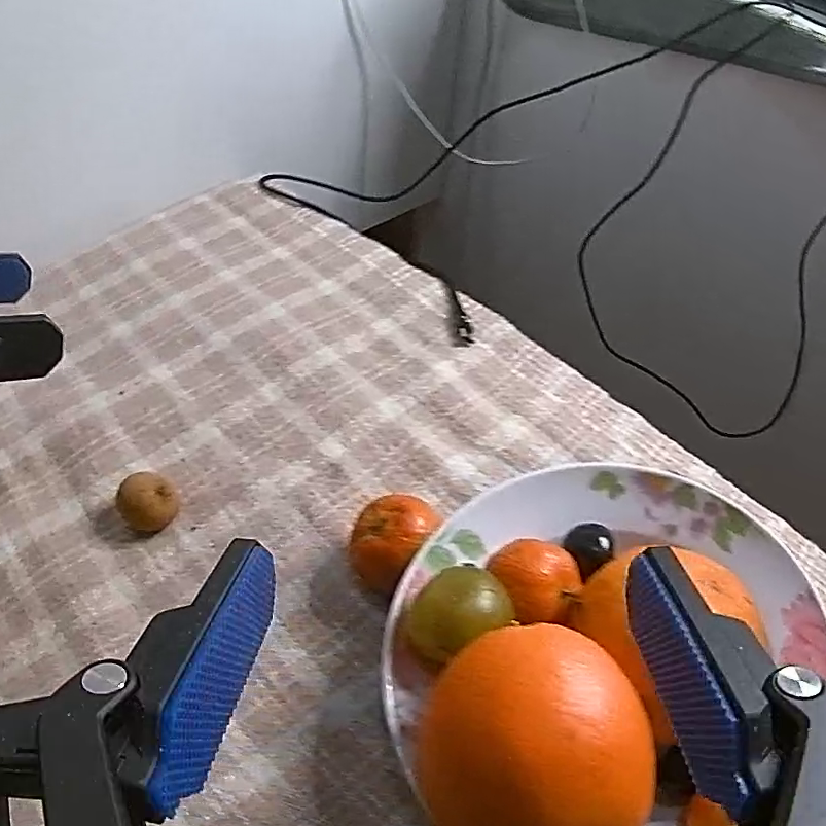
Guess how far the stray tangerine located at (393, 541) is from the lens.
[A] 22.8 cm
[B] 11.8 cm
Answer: A
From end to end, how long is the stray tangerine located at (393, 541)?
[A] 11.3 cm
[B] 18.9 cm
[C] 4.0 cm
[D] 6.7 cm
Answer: C
